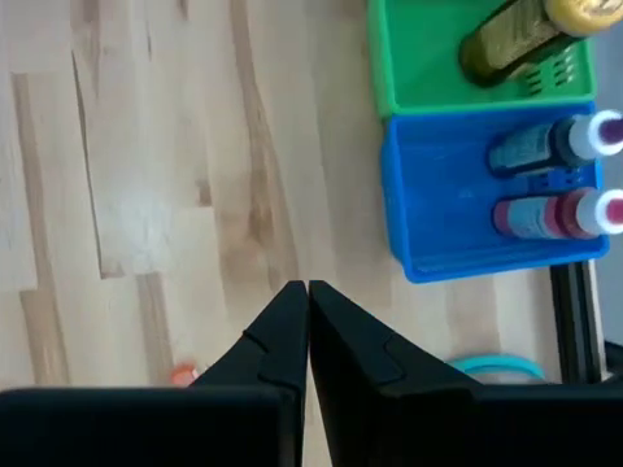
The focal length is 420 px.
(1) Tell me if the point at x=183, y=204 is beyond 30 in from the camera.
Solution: no
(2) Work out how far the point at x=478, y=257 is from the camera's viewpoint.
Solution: About 13.0 in.
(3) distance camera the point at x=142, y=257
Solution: The depth is 11.9 in.
